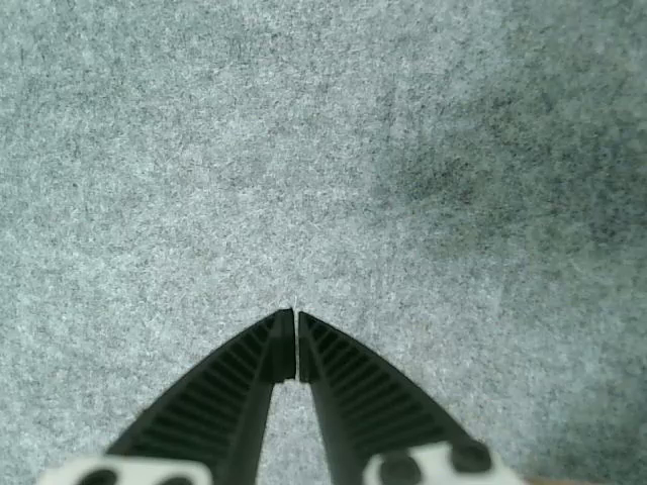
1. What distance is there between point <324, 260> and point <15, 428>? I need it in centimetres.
The distance is about 17.0 cm.
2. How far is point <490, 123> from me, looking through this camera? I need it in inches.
Roughly 6.1 in from the viewpoint.
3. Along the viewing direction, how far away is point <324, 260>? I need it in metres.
0.175 m or so.
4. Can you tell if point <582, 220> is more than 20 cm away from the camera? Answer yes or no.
No.
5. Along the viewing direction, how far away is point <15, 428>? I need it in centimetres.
Maybe 21.6 cm.
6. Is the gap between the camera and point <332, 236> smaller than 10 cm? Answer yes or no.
No.
